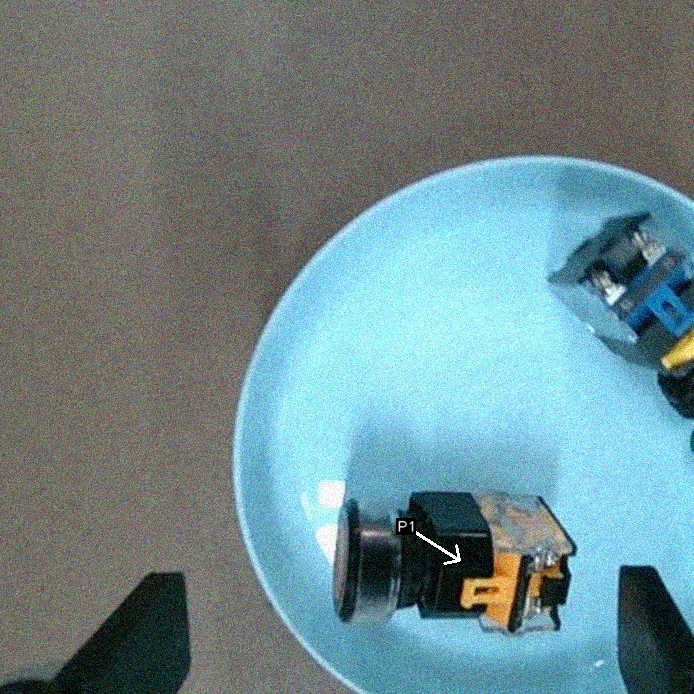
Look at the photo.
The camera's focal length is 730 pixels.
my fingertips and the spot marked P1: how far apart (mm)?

About 43 mm.

